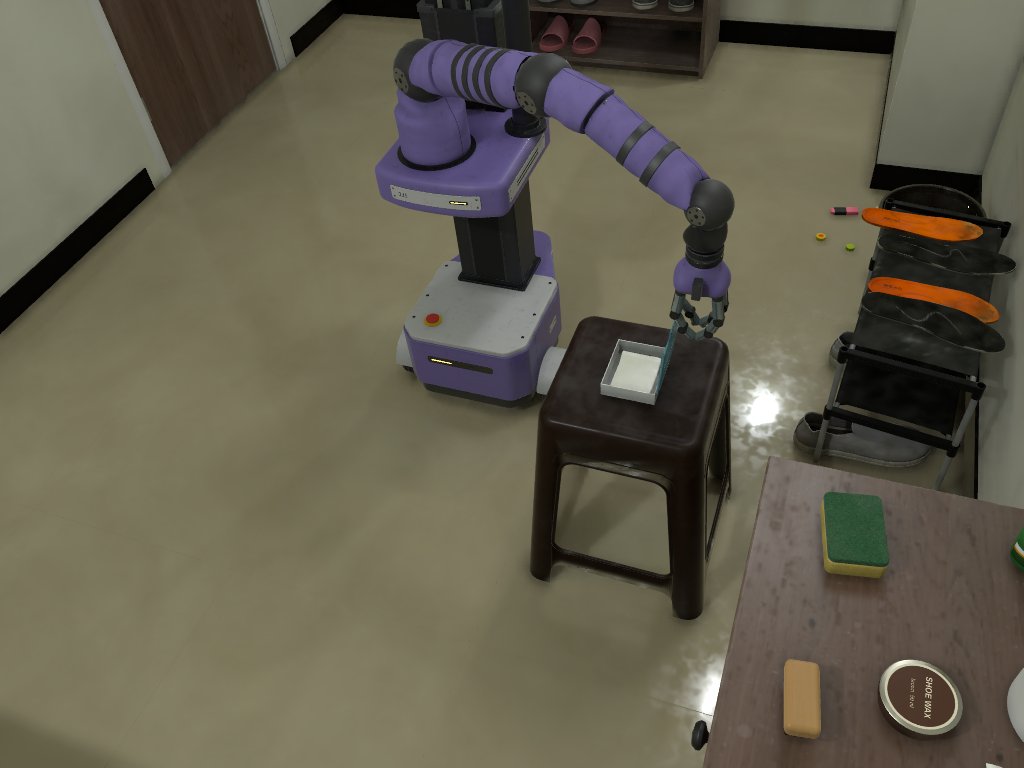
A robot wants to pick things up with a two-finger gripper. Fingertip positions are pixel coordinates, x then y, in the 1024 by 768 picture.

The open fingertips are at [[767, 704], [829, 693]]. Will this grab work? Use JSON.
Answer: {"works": true}

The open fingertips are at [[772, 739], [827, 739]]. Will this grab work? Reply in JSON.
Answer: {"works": true}

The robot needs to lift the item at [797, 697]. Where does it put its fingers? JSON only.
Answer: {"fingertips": [[770, 701], [826, 710]]}

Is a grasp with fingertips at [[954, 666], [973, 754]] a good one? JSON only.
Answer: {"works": false, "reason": "slips"}

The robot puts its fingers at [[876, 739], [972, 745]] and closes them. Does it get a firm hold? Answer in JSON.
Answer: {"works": false, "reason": "slips"}

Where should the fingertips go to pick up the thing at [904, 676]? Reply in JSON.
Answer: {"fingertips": [[873, 677], [960, 732]]}

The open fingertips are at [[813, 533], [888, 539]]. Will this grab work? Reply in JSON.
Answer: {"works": true}

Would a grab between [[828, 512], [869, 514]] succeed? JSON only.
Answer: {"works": false, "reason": "too_narrow"}

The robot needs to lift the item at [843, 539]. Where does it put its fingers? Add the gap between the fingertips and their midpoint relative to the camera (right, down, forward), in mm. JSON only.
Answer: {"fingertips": [[812, 535], [890, 542]], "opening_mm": 86, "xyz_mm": [395, 180, 1016]}

